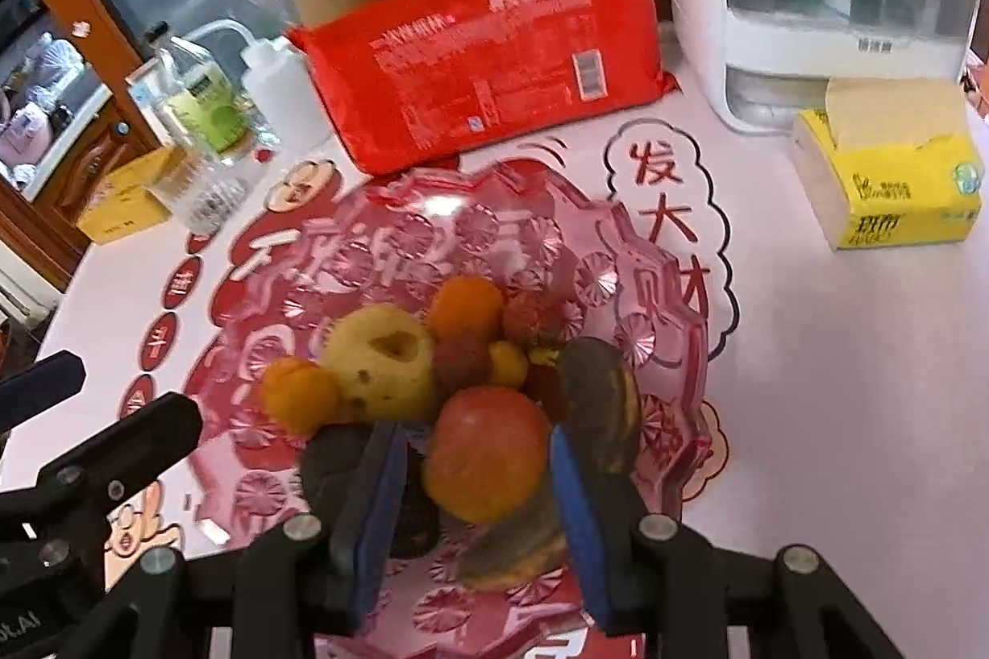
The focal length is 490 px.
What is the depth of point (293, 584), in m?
0.06
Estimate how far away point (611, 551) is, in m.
0.07
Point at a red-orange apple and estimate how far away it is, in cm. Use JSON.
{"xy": [488, 452], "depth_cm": 20.4}
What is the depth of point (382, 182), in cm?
42.0
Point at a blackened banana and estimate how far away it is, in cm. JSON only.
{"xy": [601, 395], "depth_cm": 20.4}
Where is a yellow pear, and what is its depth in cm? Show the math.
Position in the image: (384, 359)
Edge pixels: (318, 362), (434, 362)
Apparent size = 434 - 318 = 116 px
Actual size ≈ 6.2 cm
Distance = focal length * actual size / apparent size = 490 * 6.2 / 116 = 26.2 cm
